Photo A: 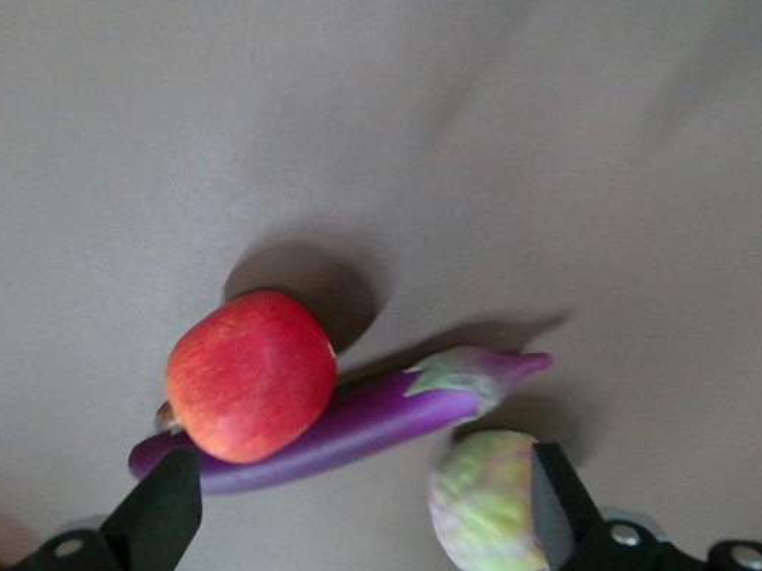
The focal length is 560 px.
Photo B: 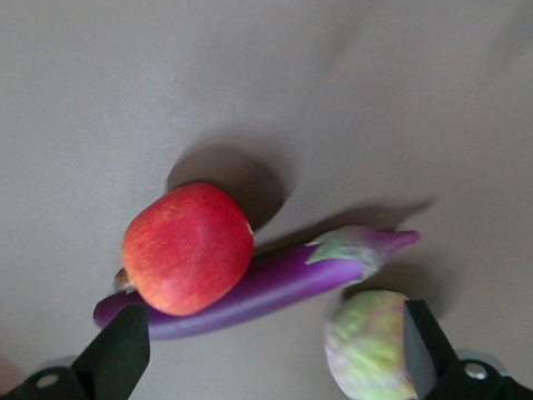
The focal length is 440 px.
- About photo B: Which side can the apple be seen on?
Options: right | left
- left
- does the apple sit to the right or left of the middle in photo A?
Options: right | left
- left
